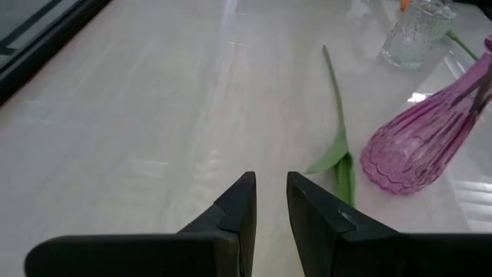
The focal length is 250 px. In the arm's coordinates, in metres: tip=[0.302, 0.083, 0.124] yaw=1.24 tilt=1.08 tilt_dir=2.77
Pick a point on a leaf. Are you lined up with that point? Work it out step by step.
Leaf: at (336, 154)
Spot straight below the gripper: (249, 266)
Error right in the image: about 0.081 m
Error up in the image: about 0.092 m
Image right, in the arm's axes = (cos(yaw), sin(yaw)) = (cos(1.24), sin(1.24)) = (0.325, 0.946)
Image up, in the arm's axes = (-sin(yaw), cos(yaw)) = (-0.946, 0.325)
Move = error right * image right + error up * image up = 0.081 * (0.325, 0.946) + 0.092 * (-0.946, 0.325) = (-0.061, 0.107) m
Target = tip + move = (0.302, 0.083) + (-0.061, 0.107) = (0.241, 0.190) m
Distance to move = sqrt((-0.061)^2 + 0.107^2) = 0.123 m
Lined up (within 0.02 m)? 0.123 >= 0.02, so no
